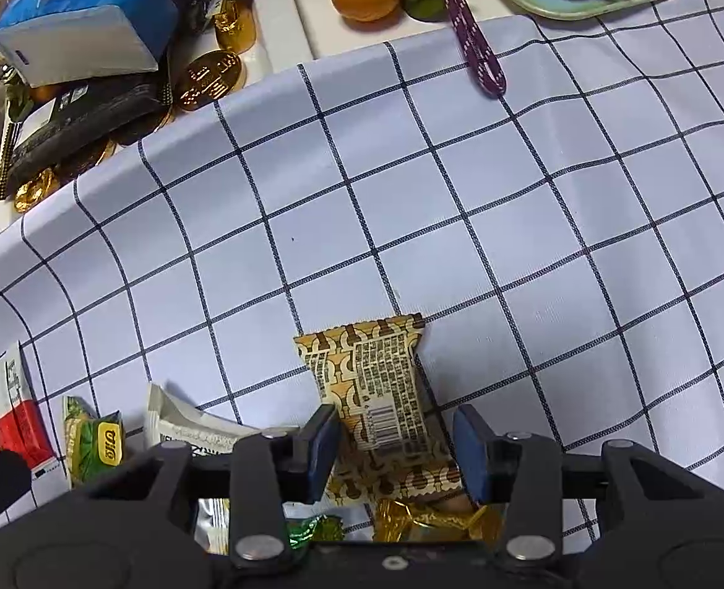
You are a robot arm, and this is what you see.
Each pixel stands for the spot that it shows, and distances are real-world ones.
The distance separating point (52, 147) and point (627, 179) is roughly 0.301 m.
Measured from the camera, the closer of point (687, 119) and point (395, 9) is point (687, 119).
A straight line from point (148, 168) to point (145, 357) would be 0.088 m long.
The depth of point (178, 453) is 0.083 m.
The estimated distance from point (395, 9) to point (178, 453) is 0.235 m.
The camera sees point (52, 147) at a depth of 0.212 m.
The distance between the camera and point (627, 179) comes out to 0.177 m.
